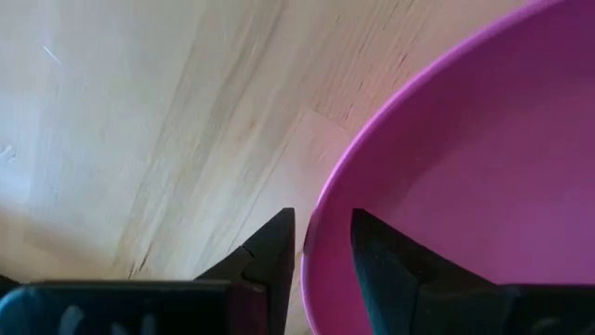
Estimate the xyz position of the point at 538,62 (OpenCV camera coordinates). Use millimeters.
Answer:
(72, -32, 90)

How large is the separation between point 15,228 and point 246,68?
153mm

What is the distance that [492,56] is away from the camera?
90 millimetres

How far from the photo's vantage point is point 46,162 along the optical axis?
0.135m

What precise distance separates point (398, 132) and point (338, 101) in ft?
0.079

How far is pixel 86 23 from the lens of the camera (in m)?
0.106

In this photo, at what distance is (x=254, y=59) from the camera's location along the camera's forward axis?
10.7cm

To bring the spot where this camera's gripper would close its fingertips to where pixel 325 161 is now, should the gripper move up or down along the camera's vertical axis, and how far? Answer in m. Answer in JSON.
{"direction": "up", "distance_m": 0.022}

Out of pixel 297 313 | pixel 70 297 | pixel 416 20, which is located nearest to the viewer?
pixel 70 297

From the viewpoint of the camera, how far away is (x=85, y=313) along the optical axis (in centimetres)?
3.5

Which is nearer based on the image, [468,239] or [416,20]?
[416,20]

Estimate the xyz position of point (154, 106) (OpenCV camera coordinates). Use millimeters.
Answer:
(-57, -25, 118)

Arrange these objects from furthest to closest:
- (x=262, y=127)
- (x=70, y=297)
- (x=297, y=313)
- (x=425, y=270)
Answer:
(x=297, y=313)
(x=262, y=127)
(x=425, y=270)
(x=70, y=297)

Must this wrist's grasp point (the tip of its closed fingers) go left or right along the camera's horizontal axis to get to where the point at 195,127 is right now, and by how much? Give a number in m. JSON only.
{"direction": "left", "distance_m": 0.052}

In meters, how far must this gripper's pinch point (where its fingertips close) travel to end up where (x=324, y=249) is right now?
0.016

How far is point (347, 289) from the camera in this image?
0.130m

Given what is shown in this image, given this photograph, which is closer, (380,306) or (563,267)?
(380,306)

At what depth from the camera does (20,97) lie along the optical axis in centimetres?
12.1

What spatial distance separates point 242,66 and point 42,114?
0.089 m

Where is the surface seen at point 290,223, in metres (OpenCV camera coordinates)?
(-0.003, 0.016, 0.092)

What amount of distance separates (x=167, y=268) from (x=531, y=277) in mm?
170

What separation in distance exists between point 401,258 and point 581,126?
8.2 cm

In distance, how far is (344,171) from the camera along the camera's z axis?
0.108m

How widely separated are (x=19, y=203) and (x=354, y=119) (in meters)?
0.166

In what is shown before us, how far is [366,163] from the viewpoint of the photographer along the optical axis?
0.107 meters

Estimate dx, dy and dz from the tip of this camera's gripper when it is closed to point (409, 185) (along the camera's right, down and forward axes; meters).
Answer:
(0.031, -0.013, 0.002)

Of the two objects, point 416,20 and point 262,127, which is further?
point 262,127
